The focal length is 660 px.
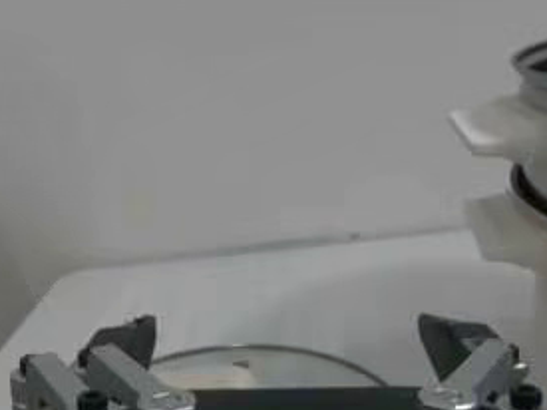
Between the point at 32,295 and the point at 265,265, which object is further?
the point at 32,295

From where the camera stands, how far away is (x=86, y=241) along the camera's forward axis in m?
0.746

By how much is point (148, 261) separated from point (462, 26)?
0.425 meters

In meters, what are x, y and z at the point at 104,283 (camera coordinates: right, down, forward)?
(-0.183, 0.084, 0.704)

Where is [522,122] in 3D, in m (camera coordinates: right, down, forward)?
(0.126, -0.042, 0.334)

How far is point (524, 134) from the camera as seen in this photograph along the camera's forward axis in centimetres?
32.3

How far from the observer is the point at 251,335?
56.6 centimetres

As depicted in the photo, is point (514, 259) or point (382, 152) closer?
point (514, 259)

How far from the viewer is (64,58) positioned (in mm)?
680

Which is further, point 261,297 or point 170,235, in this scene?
point 170,235

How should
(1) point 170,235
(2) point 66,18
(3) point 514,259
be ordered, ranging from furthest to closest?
(1) point 170,235 > (2) point 66,18 > (3) point 514,259

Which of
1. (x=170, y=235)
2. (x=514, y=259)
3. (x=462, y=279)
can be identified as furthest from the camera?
(x=170, y=235)

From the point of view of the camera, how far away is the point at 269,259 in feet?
2.321

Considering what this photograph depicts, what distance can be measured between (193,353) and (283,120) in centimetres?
27.2

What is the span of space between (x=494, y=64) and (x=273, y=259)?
12.02 inches

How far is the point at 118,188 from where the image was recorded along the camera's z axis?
2.375 ft

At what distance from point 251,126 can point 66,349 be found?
0.289 m

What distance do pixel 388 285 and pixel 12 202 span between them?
0.427 metres

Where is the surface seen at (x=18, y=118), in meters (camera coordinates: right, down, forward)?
(-0.279, -0.095, 0.702)

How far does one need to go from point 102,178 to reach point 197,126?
0.405 ft

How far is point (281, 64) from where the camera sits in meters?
0.675

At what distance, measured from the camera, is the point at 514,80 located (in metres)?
0.674

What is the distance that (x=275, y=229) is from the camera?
733mm
